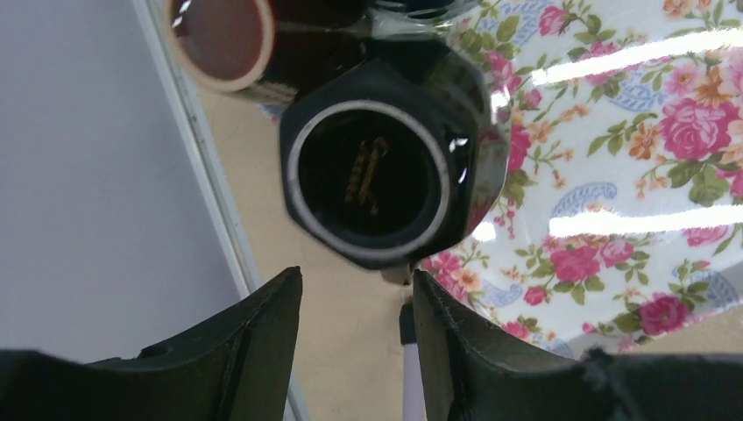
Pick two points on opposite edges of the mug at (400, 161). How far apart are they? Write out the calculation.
Actual size ≈ 5.6 cm
Opposite edges: (330, 82), (466, 235)
Size in pixels = √((466 − 330)² + (235 − 82)²) = 205 px
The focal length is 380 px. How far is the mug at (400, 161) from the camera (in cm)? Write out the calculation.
Distance from the camera = focal length × actual size / size in pixels = 380 × 5.6 / 205 = 10.4 cm
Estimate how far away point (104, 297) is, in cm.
23.1
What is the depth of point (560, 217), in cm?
20.6
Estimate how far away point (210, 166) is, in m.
0.282
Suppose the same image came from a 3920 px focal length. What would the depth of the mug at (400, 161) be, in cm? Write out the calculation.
Distance from the camera = focal length × actual size / size in pixels = 3920 × 5.6 / 205 = 107.1 cm
